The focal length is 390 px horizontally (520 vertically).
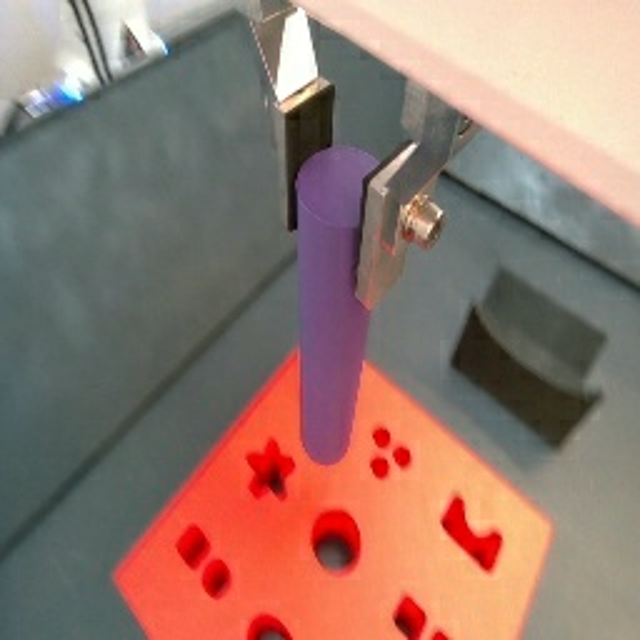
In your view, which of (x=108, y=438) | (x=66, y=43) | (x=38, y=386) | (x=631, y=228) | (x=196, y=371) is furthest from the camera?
(x=66, y=43)

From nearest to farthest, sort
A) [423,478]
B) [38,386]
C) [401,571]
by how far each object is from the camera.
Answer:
[401,571] → [423,478] → [38,386]

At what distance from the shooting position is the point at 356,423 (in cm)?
33.3

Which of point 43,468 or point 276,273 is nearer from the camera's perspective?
point 43,468

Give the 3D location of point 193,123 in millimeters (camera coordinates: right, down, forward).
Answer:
(-128, -161, 420)

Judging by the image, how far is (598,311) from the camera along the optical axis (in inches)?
18.25

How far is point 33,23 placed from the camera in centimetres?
74.0

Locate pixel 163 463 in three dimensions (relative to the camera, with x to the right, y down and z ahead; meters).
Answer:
(-0.140, 0.099, 0.366)

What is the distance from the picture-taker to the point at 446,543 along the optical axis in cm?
28.7

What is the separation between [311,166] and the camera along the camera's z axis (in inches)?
5.37

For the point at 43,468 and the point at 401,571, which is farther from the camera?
the point at 43,468

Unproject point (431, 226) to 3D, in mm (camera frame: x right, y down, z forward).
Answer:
(32, -20, 105)

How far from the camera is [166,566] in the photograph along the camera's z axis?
0.911 feet

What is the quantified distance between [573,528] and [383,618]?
0.654 ft

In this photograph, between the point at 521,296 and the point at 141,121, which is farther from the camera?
the point at 521,296

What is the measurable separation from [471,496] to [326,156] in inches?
9.87

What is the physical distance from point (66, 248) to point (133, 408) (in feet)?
0.42

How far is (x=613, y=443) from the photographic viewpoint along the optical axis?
0.38 meters

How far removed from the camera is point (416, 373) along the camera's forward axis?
0.42 metres

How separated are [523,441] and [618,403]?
0.12m

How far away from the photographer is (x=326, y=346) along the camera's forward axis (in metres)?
0.17

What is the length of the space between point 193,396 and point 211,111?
235mm

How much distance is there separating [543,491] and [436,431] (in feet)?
0.40
